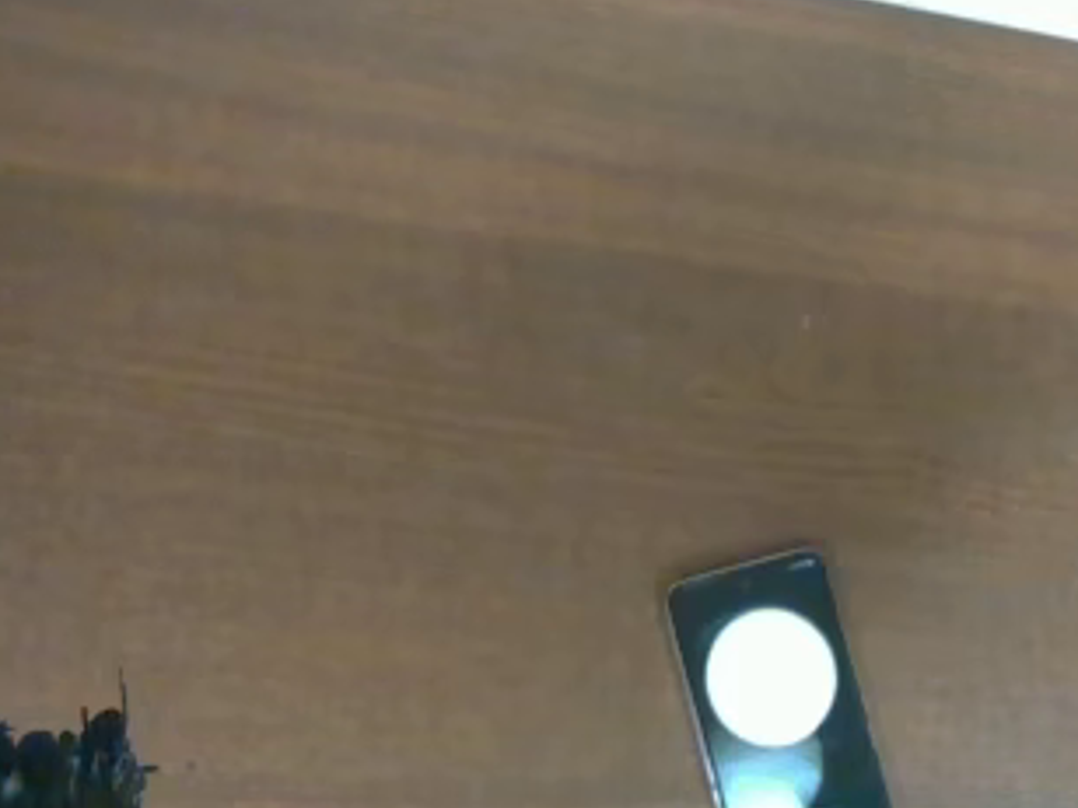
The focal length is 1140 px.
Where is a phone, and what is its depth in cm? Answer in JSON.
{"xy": [796, 778], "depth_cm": 46.9}
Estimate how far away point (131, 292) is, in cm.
46.1
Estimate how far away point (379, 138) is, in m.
0.496
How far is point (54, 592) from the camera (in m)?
0.432
